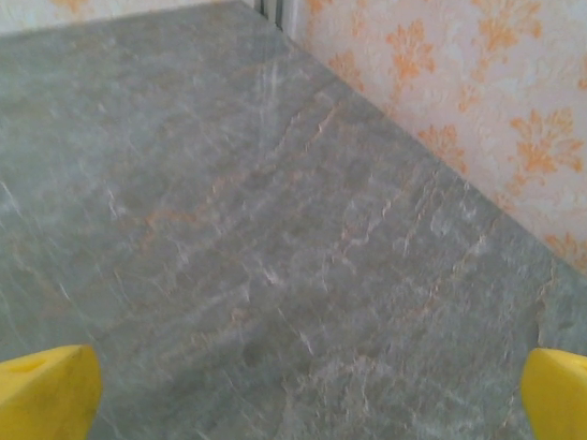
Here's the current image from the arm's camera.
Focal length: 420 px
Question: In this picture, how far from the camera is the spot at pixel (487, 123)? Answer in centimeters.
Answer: about 32.3 centimeters

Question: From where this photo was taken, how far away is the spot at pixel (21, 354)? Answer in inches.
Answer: about 7.7 inches

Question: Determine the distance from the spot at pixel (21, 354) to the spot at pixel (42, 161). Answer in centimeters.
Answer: about 13.4 centimeters

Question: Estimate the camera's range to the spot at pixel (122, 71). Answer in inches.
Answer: about 13.9 inches

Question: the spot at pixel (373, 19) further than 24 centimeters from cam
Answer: yep

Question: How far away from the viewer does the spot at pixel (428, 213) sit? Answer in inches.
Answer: about 11.0 inches

